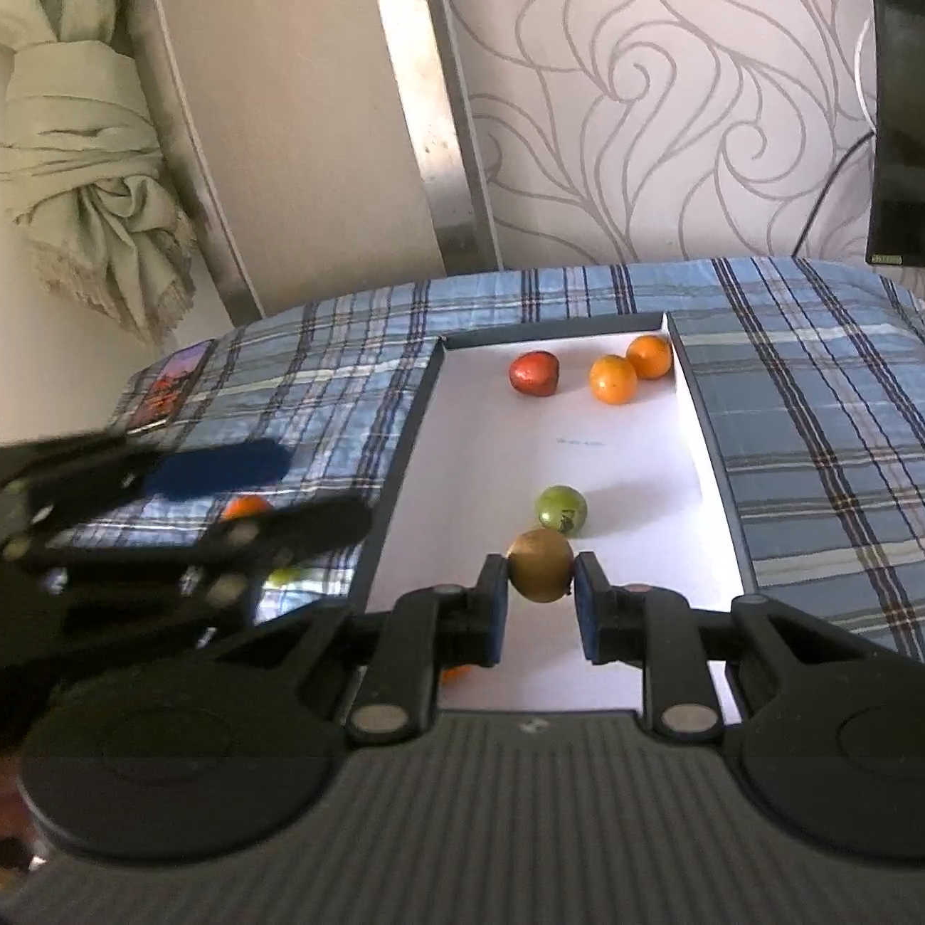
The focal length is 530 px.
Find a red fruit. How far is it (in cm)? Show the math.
Position in the image: (534, 373)
Opposite edges: (508, 374), (558, 374)
Apparent span = 558 − 508 = 50 px
Real span ≈ 3.5 cm
Depth = focal length × real span / apparent span = 530 × 3.5 / 50 = 37.1 cm
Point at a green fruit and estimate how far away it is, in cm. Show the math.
Position in the image: (561, 508)
Opposite edges: (537, 498), (585, 519)
Apparent span = √((585 − 537)² + (519 − 498)²) = 52 px
Real span ≈ 2.7 cm
Depth = focal length × real span / apparent span = 530 × 2.7 / 52 = 27.5 cm
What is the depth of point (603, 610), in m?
0.097
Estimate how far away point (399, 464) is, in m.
0.295
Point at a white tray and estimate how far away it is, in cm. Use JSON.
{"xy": [472, 456], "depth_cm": 33.9}
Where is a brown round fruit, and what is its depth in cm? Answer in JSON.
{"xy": [539, 564], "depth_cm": 12.9}
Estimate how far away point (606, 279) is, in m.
0.479
